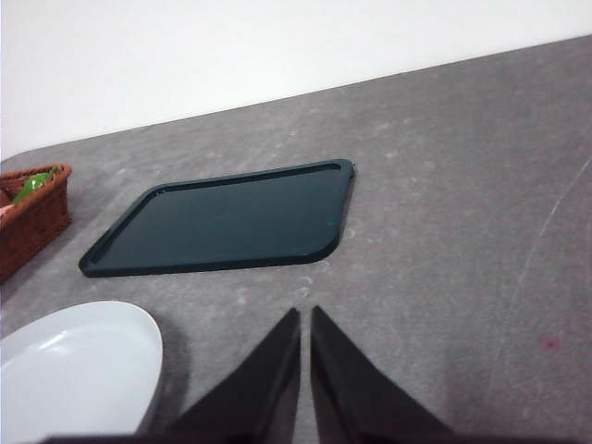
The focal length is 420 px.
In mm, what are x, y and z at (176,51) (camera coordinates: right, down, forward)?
(-215, -287, 708)

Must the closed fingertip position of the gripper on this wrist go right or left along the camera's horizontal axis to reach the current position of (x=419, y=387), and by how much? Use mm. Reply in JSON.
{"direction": "right", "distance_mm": 61}

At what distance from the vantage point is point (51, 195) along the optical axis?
0.48 metres

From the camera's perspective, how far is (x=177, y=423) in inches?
2.75

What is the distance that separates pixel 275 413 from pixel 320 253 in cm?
25.3

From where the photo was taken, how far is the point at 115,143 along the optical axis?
0.76 m

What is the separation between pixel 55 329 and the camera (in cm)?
33.2

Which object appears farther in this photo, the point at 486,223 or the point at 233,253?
the point at 233,253

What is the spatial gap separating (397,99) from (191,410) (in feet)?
1.83

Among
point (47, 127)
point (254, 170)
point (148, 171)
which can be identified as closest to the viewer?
point (254, 170)

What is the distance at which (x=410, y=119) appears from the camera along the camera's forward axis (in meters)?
0.51

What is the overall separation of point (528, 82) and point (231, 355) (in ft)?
1.53

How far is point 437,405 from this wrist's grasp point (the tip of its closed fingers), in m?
0.13

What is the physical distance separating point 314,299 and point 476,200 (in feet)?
0.52

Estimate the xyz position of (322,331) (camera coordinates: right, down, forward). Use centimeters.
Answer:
(0.5, 2.8, 10.4)

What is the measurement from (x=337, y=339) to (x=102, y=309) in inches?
11.26

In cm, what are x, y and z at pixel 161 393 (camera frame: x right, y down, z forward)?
(-9.0, 10.9, 26.4)

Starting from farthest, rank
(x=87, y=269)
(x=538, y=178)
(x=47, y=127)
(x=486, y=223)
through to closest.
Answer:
(x=47, y=127)
(x=87, y=269)
(x=538, y=178)
(x=486, y=223)

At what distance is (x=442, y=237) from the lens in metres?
0.32

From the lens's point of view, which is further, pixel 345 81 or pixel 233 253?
pixel 345 81

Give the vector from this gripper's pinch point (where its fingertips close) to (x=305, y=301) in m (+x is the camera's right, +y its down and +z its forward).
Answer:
(0.001, 0.028, 0.175)

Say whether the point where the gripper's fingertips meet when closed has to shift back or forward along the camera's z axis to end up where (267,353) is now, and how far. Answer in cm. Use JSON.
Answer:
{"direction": "back", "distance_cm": 3.0}

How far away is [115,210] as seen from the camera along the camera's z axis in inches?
20.39

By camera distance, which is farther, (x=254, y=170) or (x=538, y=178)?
(x=254, y=170)

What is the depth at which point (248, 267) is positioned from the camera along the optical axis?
35.0 cm

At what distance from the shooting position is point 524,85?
499 millimetres

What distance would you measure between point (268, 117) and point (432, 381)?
518 millimetres
